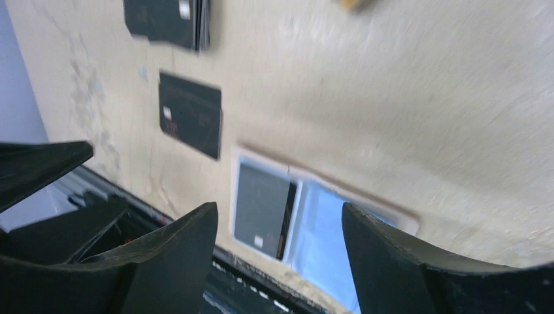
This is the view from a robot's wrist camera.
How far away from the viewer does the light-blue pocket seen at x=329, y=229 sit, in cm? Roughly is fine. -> ~22 centimetres
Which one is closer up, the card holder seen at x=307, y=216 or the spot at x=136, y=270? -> the spot at x=136, y=270
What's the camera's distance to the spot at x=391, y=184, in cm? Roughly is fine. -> ~19 centimetres
